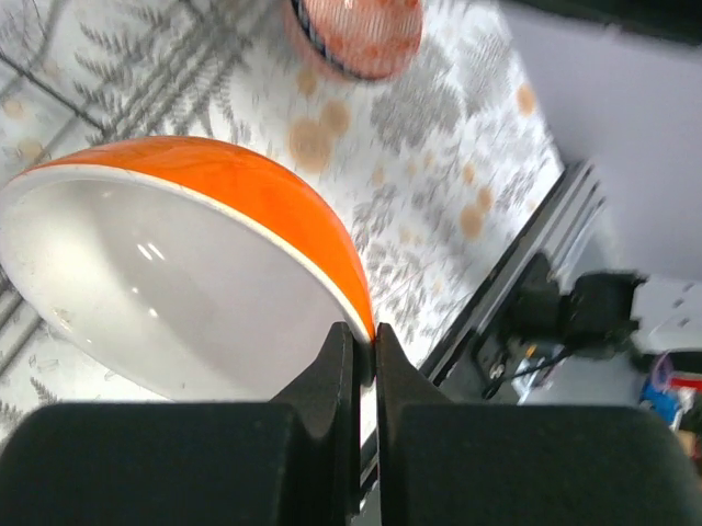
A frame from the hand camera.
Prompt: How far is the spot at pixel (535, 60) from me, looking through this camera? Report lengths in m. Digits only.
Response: 0.675

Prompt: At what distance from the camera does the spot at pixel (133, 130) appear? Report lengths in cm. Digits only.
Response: 31.5

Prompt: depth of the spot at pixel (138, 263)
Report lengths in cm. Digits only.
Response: 17.8

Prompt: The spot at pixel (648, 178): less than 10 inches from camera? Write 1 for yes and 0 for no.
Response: 0

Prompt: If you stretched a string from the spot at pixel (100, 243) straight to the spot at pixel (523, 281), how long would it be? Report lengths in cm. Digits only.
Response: 50.4

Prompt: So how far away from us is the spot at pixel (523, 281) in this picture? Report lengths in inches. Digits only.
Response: 22.5

